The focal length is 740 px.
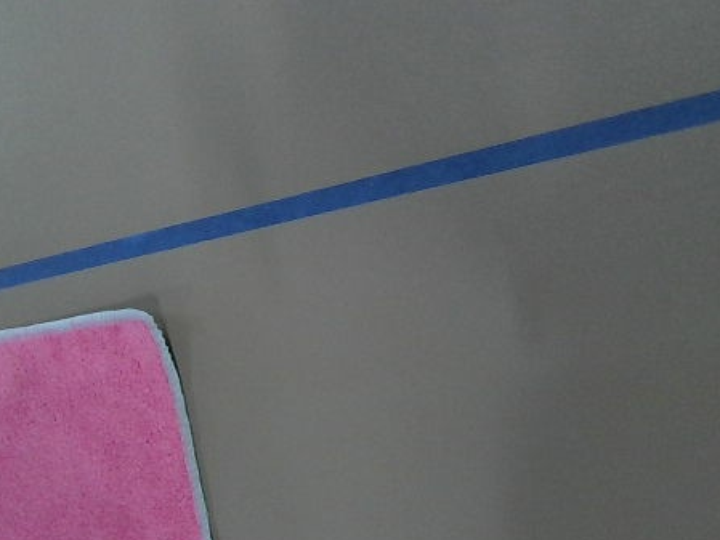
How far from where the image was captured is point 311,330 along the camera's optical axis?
311 mm

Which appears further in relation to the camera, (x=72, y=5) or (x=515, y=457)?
(x=72, y=5)

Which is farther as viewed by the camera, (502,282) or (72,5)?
(72,5)

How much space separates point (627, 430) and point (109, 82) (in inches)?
10.39

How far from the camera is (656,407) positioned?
0.267m

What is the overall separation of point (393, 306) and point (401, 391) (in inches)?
1.36

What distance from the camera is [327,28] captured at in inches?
11.67

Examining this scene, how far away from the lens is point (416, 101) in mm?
287

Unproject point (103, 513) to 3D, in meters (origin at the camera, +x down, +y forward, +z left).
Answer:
(0.117, 0.356, 0.123)

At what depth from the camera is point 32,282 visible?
14.24 inches

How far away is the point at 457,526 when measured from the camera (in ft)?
0.976

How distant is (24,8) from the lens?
349 mm

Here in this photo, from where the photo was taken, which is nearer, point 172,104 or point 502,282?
point 502,282

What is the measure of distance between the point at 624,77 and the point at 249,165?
15.2 centimetres

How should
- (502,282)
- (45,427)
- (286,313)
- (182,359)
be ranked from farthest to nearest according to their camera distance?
(45,427), (182,359), (286,313), (502,282)

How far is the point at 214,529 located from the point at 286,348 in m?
0.094

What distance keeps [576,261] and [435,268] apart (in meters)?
0.053

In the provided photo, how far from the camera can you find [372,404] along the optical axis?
305mm

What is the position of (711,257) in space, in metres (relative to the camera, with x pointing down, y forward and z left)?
(-0.004, 0.256, -0.121)

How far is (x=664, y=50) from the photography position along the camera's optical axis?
0.255 m

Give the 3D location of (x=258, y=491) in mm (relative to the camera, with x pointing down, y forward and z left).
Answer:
(98, 328, 45)

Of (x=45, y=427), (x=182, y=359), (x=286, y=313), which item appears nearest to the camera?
(x=286, y=313)

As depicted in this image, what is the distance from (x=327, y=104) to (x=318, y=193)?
3.6cm
